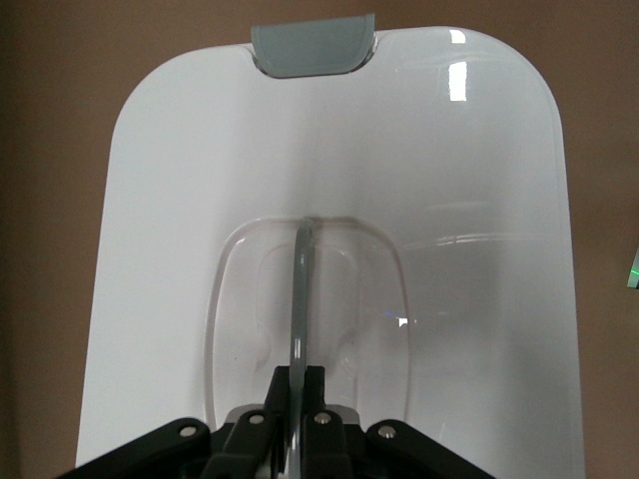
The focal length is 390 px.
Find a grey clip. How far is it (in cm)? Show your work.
Pixel: (322, 47)
Edge pixels: (256, 54), (373, 42)
Apparent span = √((373 - 256)² + (54 - 42)²) = 118 px
True span ≈ 6.3 cm
Depth = focal length × true span / apparent span = 390 × 6.3 / 118 = 20.8 cm
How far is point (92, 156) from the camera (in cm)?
41.8
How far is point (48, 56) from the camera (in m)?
0.391
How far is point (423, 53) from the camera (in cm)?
20.1
